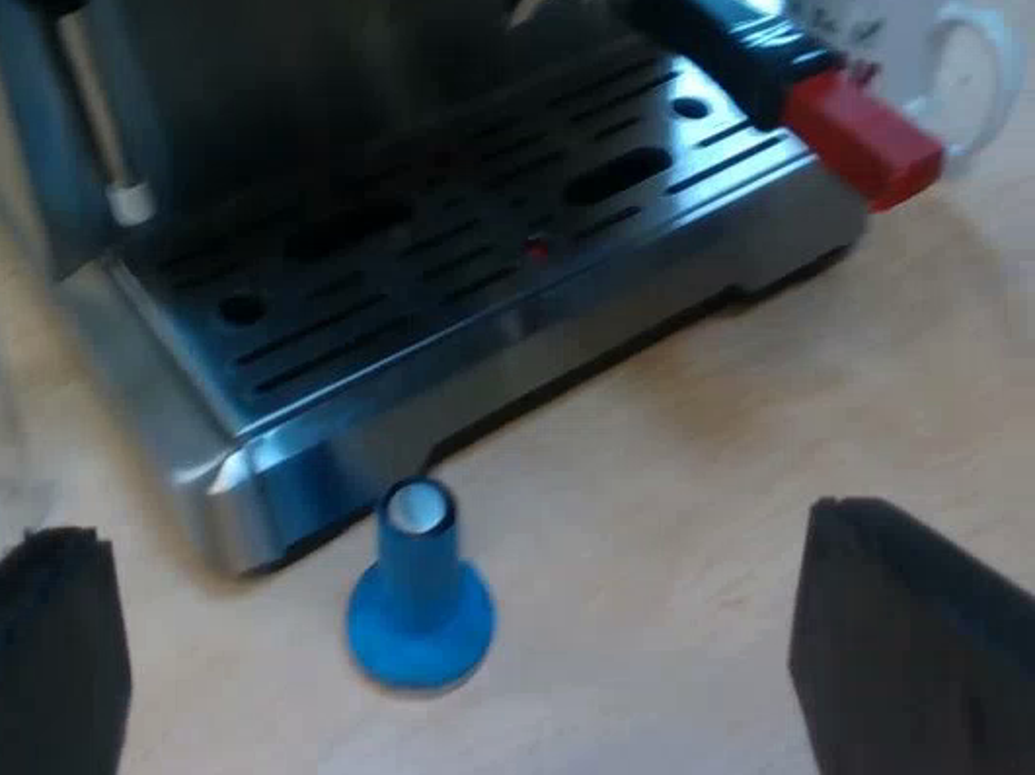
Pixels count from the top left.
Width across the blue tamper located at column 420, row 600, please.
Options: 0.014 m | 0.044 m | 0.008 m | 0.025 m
0.044 m
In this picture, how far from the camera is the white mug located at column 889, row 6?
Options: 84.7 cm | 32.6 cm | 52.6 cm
52.6 cm
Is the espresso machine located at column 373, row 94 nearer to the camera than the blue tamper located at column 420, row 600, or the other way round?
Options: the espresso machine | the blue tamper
the blue tamper
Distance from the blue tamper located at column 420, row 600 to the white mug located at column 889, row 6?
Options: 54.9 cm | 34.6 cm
34.6 cm
